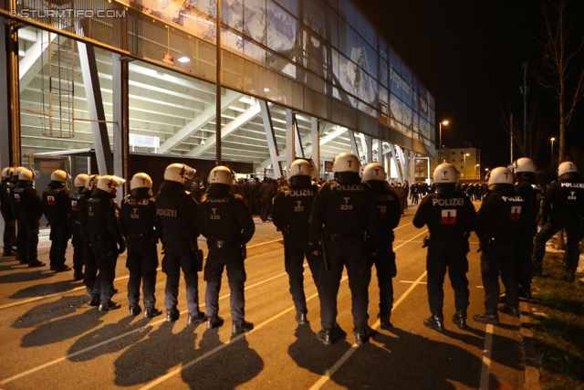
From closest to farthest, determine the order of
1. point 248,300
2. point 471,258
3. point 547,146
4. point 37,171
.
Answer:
1. point 248,300
2. point 471,258
3. point 37,171
4. point 547,146

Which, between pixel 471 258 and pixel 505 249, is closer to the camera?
pixel 505 249

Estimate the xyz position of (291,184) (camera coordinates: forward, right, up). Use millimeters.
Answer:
(6008, -6, 148)

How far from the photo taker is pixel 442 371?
4.31m

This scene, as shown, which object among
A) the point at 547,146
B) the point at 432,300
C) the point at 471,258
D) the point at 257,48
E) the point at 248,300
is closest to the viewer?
the point at 432,300

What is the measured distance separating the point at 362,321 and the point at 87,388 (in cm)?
288

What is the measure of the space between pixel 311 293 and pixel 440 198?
282 centimetres

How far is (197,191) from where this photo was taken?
1323 centimetres

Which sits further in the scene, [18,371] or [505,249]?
[505,249]

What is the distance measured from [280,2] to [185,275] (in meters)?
20.5

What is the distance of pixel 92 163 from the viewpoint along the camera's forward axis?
15.3 metres

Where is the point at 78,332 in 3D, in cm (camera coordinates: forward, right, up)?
(556, -268, -172)

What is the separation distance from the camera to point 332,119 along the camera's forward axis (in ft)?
92.2

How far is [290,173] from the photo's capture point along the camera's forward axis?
19.9 ft

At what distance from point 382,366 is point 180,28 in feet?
51.4

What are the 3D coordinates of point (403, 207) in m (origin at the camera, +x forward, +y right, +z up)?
(26.59, 6.69, -0.76)

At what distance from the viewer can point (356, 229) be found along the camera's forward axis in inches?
199

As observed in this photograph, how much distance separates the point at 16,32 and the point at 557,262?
1441cm

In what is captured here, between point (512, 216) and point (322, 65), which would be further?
point (322, 65)

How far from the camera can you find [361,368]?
4.39m

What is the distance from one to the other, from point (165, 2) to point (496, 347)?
52.0 ft

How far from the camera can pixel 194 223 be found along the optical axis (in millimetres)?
5895

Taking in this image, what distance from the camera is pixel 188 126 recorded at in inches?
1145
